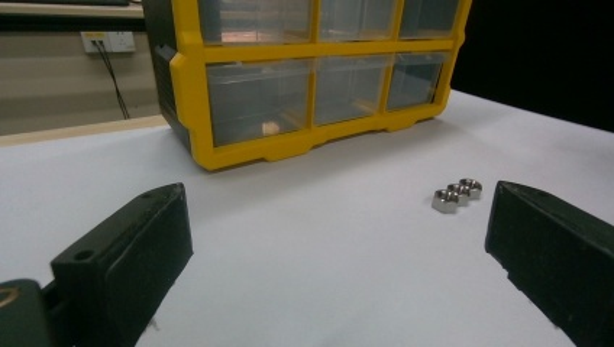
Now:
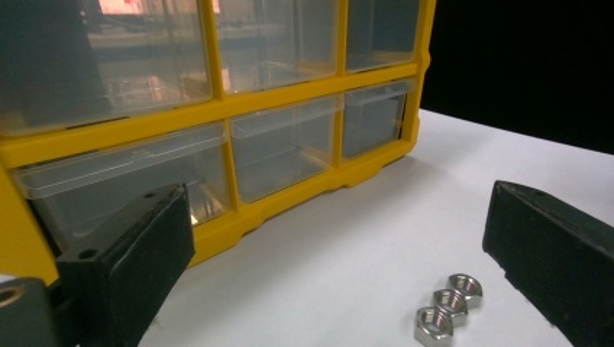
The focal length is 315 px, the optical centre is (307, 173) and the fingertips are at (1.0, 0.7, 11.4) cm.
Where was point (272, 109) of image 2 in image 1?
[345, 56]
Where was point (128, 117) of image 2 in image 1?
[259, 44]
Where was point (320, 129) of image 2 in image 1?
[373, 81]
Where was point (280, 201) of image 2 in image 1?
[339, 129]
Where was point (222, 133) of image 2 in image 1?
[312, 66]
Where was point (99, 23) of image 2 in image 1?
out of view
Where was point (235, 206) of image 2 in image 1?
[310, 124]
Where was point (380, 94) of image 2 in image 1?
[422, 60]
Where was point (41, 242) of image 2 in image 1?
[208, 109]
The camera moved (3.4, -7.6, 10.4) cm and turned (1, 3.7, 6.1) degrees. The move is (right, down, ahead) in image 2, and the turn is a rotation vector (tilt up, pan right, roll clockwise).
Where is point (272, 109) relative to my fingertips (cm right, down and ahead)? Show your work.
In image 1: (345, 56)
Lens distortion: small
With the camera's turn undone = (345, 56) rotated by (-1, -3.7, -6.1) degrees = (312, 60)
Parallax in y = 60 - 109 = -49 px
Pixels from centre = 60 - 173 = -113 px
Depth = (focal length * move down - pixels from centre * move ahead) / parallax = (315 * (-7.6) - (-113) * 10.4) / (-49) = (-2394 - (-1175.2)) / (-49) = -1218.8 / (-49) = 24.9 cm
Right of the camera = (x - centre x) * depth / focal length = (272 - 307) * 24.9 / 315 = -2.8 cm
Down from the camera = (y - centre y) * depth / focal length = (109 - 173) * 24.9 / 315 = -5.1 cm
From the fingertips = (right, down, depth) - fingertips = (-2.8, -5.1, 24.9) - (1.0, 0.7, 11.4) = (-3.8, -5.8, 13.5) cm
Between the fingers? no
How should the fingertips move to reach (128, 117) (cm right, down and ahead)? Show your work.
In image 1: (259, 44)
Lens distortion: small
With the camera's turn undone = (259, 44) rotated by (-1, -3.7, -6.1) degrees = (225, 56)
Parallax in x = 225 - 128 = 97 px
Pixels from centre = 225 - 307 = -82 px
Depth = (focal length * move right - pixels from centre * move ahead) / parallax = (315 * 3.4 - (-82) * 10.4) / 97 = (1071 - (-852.8)) / 97 = 1923.8 / 97 = 19.8 cm
Right of the camera = (x - centre x) * depth / focal length = (128 - 307) * 19.8 / 315 = -11.3 cm
Down from the camera = (y - centre y) * depth / focal length = (117 - 173) * 19.8 / 315 = -3.5 cm
From the fingertips = (right, down, depth) - fingertips = (-11.3, -3.5, 19.8) - (1.0, 0.7, 11.4) = (-12.3, -4.2, 8.4) cm
Between the fingers? no
